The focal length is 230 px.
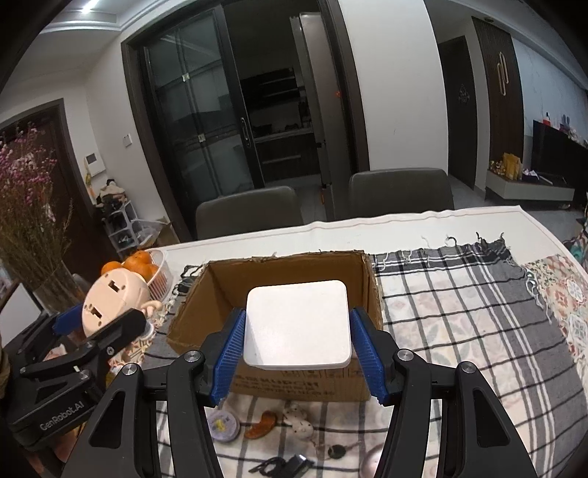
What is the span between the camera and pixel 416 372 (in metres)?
0.062

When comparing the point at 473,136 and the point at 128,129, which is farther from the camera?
the point at 473,136

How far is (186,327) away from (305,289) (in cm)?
22.0

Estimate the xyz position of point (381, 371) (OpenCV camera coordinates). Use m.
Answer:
(0.029, 0.041, 0.068)

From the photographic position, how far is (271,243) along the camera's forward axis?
2.081ft

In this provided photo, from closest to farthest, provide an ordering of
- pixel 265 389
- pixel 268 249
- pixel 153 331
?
pixel 265 389
pixel 153 331
pixel 268 249

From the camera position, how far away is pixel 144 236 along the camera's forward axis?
1.532 metres

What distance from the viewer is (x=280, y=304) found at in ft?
0.362

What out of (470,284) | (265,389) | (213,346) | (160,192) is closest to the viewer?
(213,346)

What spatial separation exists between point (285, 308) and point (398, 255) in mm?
445

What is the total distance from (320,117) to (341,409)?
1.632 meters

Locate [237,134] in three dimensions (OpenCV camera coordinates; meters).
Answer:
(-0.412, -0.810, 1.360)

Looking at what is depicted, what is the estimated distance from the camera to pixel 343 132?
1.417 metres

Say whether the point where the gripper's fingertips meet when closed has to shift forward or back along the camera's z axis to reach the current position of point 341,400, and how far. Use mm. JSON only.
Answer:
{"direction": "forward", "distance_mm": 113}

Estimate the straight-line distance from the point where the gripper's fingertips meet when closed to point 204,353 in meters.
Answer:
0.064

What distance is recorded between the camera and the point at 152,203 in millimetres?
1565

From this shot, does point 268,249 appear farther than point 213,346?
Yes

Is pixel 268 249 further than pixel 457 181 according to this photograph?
No

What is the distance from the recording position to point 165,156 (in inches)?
57.08

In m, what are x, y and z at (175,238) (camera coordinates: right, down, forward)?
(-1.039, -0.123, 1.726)

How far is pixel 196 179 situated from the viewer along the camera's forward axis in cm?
157.5

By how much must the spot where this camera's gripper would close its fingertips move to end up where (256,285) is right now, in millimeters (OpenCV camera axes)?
(-63, 11, 205)

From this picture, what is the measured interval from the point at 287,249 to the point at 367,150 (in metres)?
1.032

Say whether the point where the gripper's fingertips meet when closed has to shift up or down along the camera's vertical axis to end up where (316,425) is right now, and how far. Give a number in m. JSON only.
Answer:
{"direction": "down", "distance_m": 0.193}

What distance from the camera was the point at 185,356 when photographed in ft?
0.238

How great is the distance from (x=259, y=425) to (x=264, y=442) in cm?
2.6

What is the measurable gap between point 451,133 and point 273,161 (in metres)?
2.802
